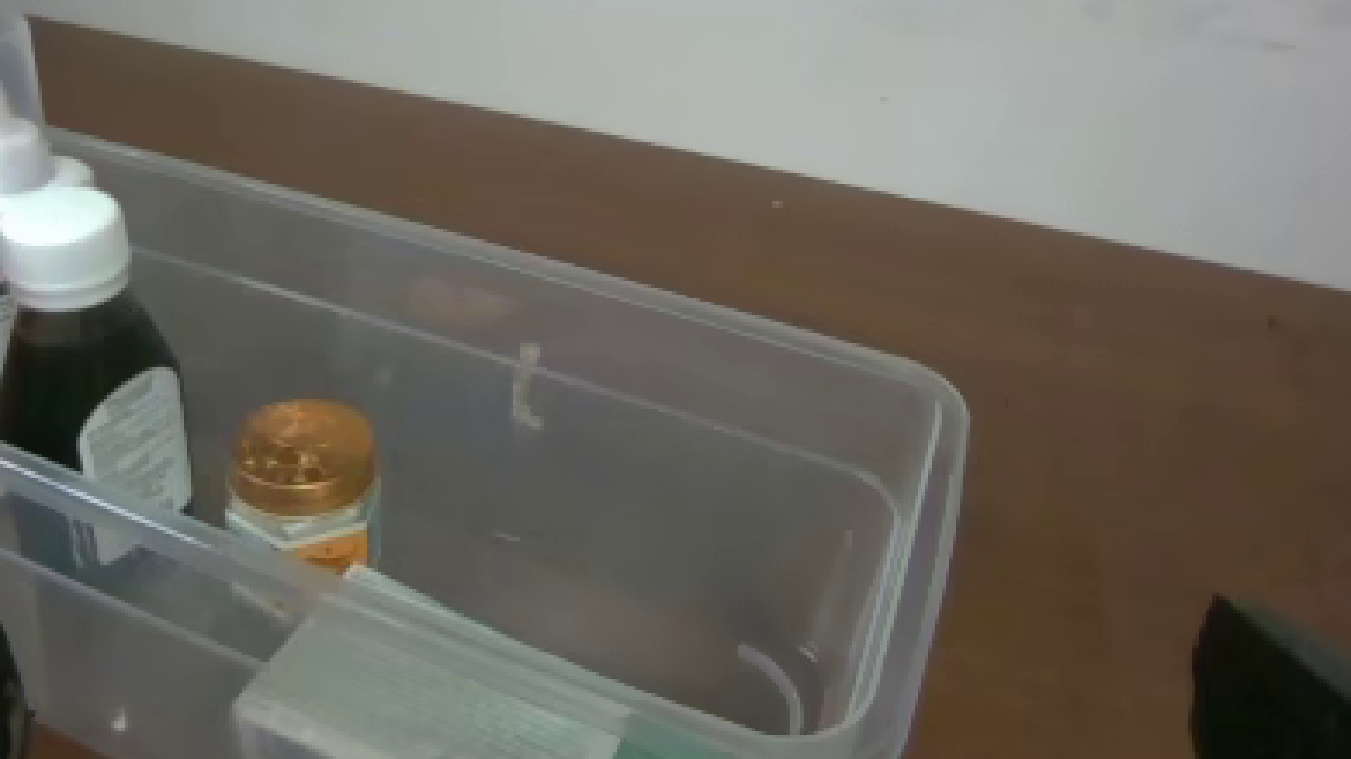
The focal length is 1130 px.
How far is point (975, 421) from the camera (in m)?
0.44
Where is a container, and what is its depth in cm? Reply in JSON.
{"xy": [670, 486], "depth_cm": 30.9}
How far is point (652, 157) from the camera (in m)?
0.64
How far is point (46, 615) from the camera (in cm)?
25.9
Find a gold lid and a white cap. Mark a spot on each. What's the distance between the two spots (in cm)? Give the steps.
Gold lid: at (303, 473), depth ≈ 30.6 cm
White cap: at (64, 233), depth ≈ 28.0 cm
Offset in the image plane ≈ 8.4 cm
Depth offset = 30.6 − 28.0 = 2.6 cm
Straight-line distance = √(offset in the image plane² + depth offset²) = √(8.4² + 2.6²) = 8.8 cm
